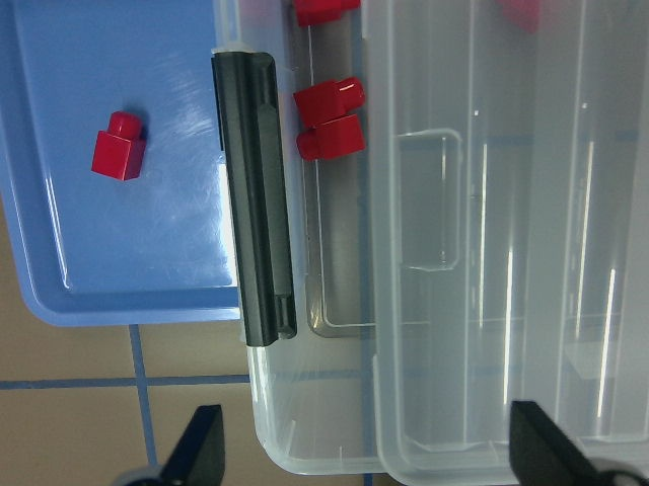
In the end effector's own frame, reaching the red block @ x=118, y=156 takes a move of 8 in to the left, 4 in up and 10 in forward.
